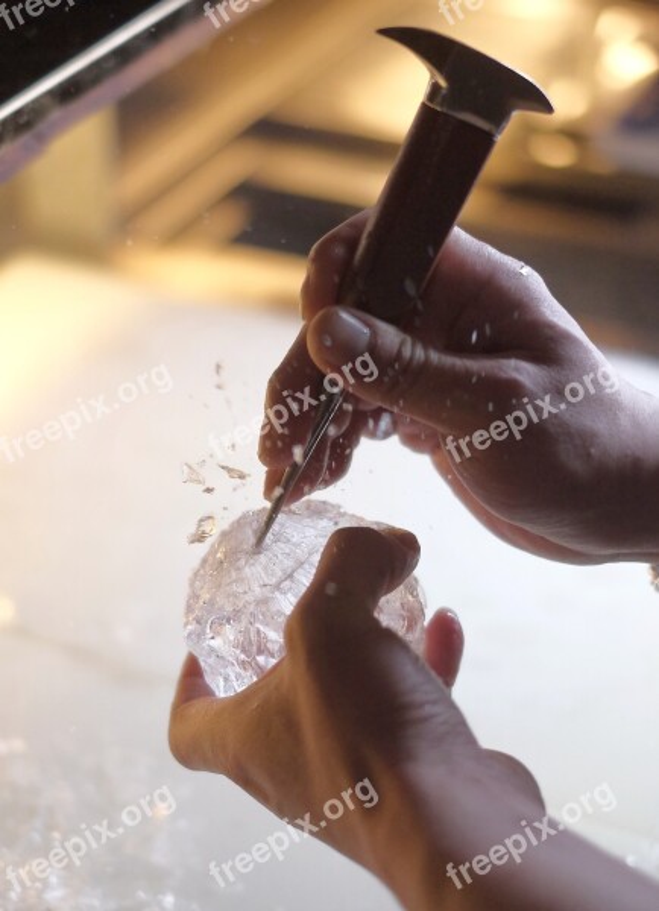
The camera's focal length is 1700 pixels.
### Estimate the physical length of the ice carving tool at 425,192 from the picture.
It's 6.9 inches long.

